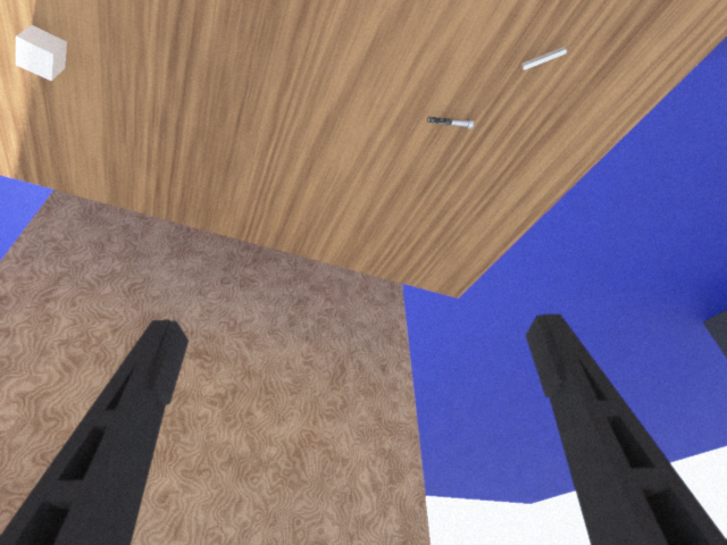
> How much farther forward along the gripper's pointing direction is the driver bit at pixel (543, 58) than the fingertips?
Around 30.1 cm to go.
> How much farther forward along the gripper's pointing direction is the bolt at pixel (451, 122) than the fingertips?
Around 30.1 cm to go.
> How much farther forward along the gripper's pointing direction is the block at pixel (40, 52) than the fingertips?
Around 28.1 cm to go.
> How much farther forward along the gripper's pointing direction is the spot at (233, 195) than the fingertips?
Around 30.7 cm to go.
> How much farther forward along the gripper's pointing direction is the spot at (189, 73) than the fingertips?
Around 30.6 cm to go.
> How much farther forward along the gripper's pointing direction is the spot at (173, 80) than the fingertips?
Around 30.6 cm to go.
